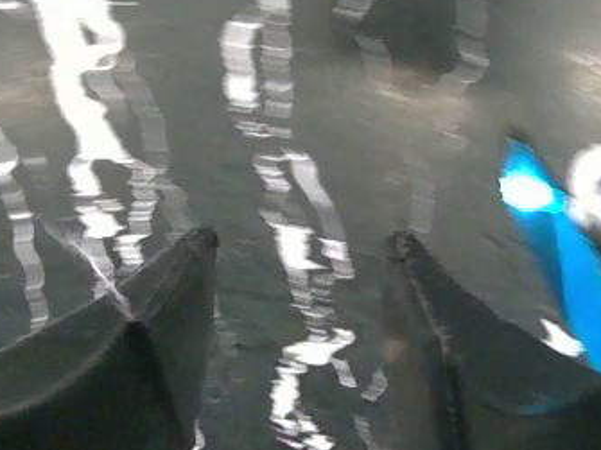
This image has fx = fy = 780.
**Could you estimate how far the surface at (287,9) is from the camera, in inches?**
8.1 inches

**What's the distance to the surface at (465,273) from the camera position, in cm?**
23.2 centimeters

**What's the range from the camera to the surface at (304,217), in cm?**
23.6 centimeters

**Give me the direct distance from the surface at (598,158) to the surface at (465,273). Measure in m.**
0.052 meters

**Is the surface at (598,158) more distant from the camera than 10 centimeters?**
yes

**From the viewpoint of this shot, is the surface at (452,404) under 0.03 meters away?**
no

